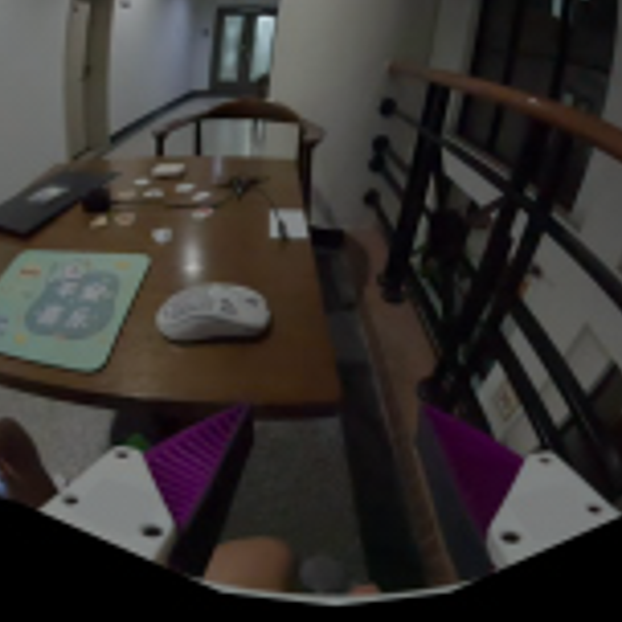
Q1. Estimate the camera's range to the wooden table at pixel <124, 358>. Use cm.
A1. I'd estimate 33.4 cm.

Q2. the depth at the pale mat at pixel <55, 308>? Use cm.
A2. 36.4 cm from the camera.

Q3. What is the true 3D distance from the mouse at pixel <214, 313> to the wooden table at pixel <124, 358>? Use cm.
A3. 10.9 cm or so.

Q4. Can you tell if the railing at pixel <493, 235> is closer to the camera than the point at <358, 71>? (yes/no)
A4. yes

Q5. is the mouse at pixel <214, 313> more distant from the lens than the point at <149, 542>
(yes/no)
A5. yes

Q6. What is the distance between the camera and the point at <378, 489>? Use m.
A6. Looks like 1.022 m.

